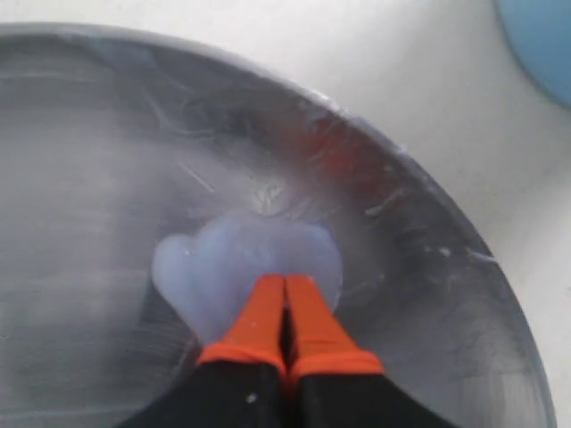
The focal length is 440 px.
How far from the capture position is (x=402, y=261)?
0.418 feet

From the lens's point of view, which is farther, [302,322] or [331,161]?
[331,161]

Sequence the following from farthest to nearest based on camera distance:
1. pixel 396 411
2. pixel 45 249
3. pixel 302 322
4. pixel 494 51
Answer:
1. pixel 494 51
2. pixel 45 249
3. pixel 302 322
4. pixel 396 411

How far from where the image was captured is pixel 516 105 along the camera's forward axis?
142 millimetres

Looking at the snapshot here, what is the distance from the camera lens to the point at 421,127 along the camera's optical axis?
5.33 inches

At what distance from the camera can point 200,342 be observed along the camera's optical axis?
0.121 m

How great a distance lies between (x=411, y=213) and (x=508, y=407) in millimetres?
64

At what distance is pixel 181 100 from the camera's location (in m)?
0.115

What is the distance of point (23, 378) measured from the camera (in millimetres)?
114

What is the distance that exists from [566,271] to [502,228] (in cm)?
2.8

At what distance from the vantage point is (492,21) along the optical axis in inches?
5.54

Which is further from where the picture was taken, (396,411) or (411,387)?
(411,387)

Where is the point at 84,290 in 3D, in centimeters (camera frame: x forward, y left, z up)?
(11.7, 5.3, -2.5)

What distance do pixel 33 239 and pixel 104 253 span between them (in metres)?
0.018

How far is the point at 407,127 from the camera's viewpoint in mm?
134

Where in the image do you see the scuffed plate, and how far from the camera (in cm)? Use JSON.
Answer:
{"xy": [89, 177], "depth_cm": 11.6}

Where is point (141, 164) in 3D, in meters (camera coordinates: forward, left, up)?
(0.118, 0.038, 0.008)

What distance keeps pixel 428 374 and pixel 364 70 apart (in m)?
0.092
